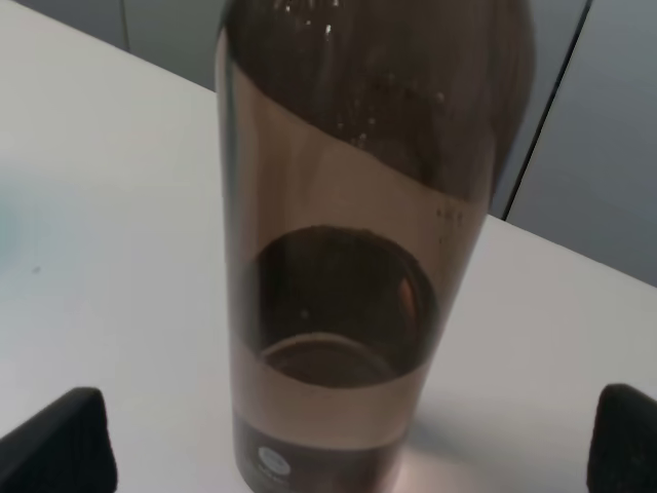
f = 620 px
Operator: What is the depth value of the bottle near column 353, row 236?
Robot: The camera is 14.2 cm from the bottle near column 353, row 236.
Operator: Tell me how far into the scene the spot at pixel column 381, row 299 sits, measured from the camera.
Robot: The spot at pixel column 381, row 299 sits about 15.6 cm away.
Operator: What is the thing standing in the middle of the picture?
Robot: It's a see-through brown bottle.
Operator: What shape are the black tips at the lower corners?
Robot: They have rounded tops.
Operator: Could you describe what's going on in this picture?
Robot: A translucent brown bottle stands on a plain white surface, with grey panels behind it. Two dark, blurry gripper tips poke in from the lower left and lower right. Nobody is in view.
Operator: What depth does the camera see the spot at pixel column 168, row 191 at?
Robot: Depth: 35.4 cm.
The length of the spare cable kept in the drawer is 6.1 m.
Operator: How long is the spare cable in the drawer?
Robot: 6.1 m
